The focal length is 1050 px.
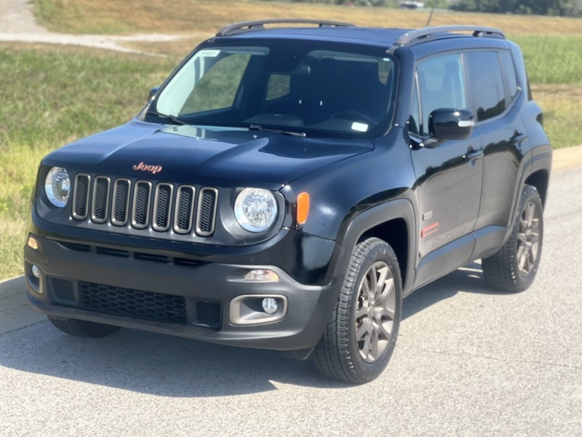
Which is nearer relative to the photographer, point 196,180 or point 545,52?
point 196,180

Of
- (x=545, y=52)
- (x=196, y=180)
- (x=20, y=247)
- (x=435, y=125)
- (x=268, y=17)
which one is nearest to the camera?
(x=196, y=180)

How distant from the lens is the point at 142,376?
18.3 ft

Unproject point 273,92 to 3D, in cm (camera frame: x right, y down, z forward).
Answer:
(-11, -78, 649)

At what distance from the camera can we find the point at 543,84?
3262 centimetres

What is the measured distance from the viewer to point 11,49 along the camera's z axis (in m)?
32.3

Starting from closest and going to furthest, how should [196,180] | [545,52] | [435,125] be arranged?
[196,180] → [435,125] → [545,52]

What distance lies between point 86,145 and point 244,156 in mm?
931

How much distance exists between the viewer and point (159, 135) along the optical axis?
5812 mm

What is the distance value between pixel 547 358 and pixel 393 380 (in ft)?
3.34

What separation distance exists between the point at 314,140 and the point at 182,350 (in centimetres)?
143

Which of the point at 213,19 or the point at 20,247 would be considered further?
the point at 213,19

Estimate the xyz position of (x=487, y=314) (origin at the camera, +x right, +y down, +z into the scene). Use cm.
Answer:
(133, 65, 710)

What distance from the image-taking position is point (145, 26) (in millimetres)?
67938

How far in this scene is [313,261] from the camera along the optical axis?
5031 mm

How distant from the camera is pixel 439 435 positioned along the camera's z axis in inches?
191

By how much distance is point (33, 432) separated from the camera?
4773mm

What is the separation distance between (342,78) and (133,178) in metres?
1.68

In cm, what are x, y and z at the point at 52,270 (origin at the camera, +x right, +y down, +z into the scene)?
(-123, 27, 538)

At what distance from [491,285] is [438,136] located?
198 centimetres

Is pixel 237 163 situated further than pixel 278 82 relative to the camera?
No

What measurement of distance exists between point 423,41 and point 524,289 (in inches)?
85.7

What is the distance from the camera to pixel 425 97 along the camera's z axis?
20.8 feet
